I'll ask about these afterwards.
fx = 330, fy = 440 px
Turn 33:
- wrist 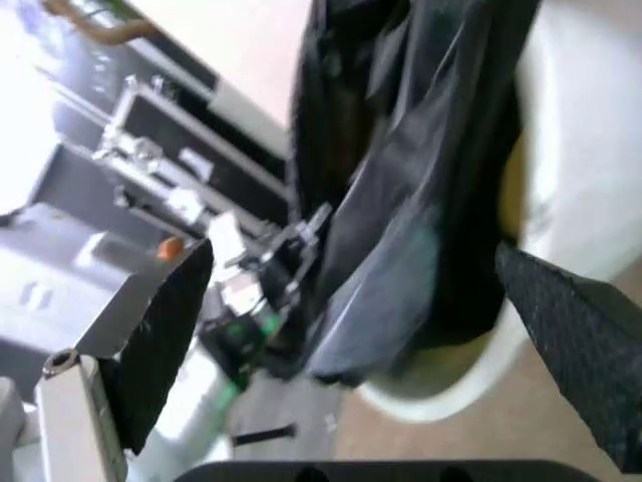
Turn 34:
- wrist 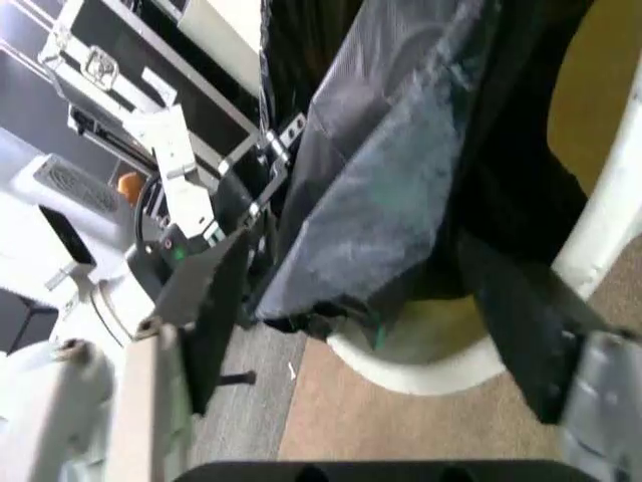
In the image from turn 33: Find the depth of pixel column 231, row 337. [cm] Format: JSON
{"result_cm": 28.6}
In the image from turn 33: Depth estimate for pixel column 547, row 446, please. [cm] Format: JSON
{"result_cm": 44.1}
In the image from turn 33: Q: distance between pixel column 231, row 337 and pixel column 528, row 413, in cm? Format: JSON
{"result_cm": 44.8}
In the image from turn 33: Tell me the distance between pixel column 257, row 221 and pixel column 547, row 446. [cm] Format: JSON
{"result_cm": 102.1}
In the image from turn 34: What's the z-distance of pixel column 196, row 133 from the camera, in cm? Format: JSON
{"result_cm": 110.8}
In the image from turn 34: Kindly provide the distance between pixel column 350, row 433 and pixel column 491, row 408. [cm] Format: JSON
{"result_cm": 26.8}
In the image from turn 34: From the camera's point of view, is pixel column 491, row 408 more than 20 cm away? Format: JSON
{"result": true}
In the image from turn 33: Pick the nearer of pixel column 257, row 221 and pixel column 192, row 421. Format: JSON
{"result": "pixel column 192, row 421"}
